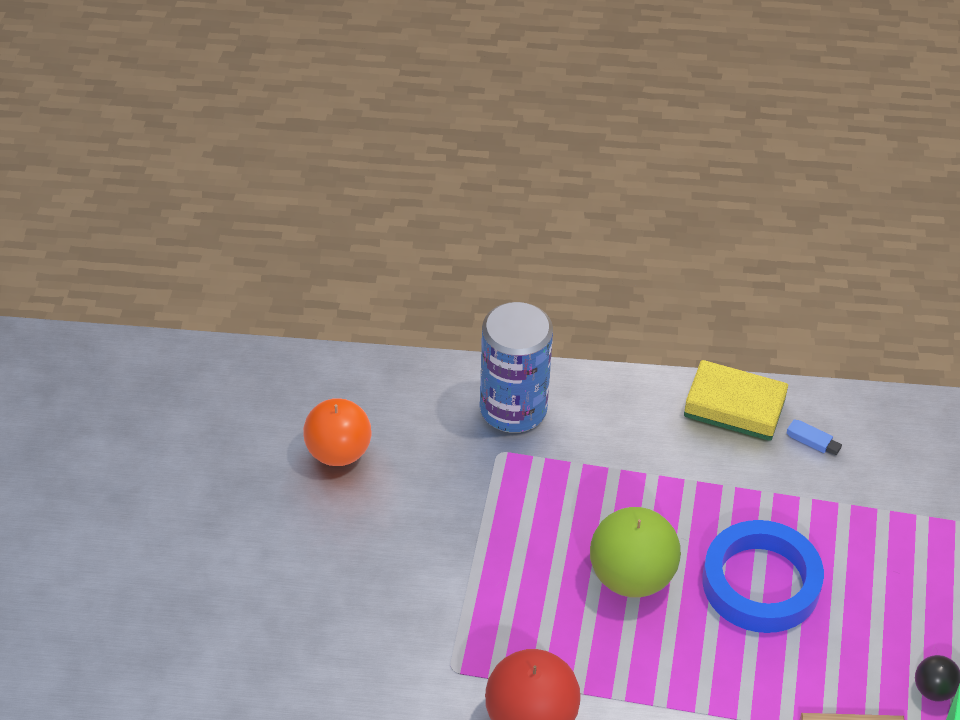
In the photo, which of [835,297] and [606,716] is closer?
[606,716]

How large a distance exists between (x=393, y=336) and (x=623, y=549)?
139.6 centimetres

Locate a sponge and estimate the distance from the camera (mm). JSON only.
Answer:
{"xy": [735, 400], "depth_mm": 1933}

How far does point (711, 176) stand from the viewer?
11.039 ft

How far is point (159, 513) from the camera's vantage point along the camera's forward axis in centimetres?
186.3

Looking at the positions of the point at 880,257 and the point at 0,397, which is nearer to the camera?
the point at 0,397

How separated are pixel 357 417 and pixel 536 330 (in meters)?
0.186

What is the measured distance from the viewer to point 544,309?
10.370 feet

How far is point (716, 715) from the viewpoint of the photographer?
1.733m

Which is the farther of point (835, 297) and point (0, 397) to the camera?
point (835, 297)

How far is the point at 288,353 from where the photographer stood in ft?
6.543

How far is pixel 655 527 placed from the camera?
177.3cm

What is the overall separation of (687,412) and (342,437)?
13.36 inches

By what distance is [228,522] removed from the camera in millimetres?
1858

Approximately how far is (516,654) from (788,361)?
4.905 ft

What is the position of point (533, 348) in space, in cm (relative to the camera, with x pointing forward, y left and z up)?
(184.5, -4.9, 1.1)

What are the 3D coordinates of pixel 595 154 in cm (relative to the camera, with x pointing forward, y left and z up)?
(339.4, -19.5, 34.7)

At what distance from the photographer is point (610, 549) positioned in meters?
1.767
